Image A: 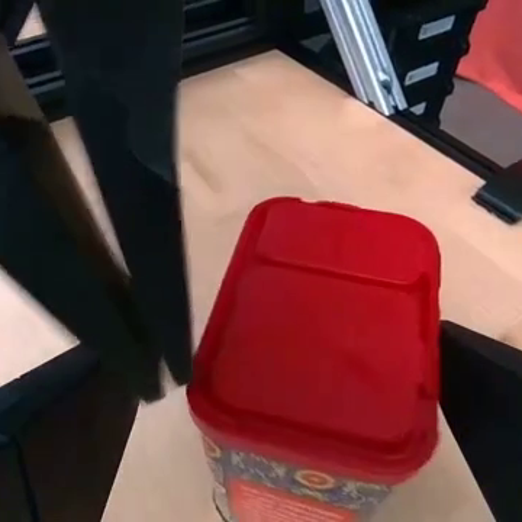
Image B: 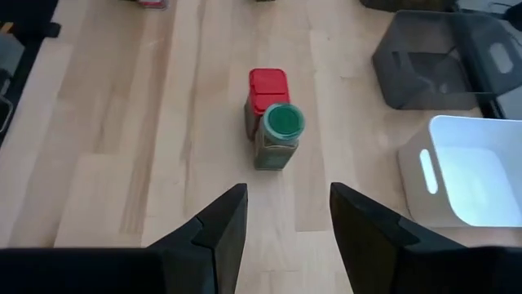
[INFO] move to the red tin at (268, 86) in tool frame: 0.2 inches to the left / 0.5 inches up / 9.0 inches forward
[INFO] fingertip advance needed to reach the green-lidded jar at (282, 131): 6.5 inches
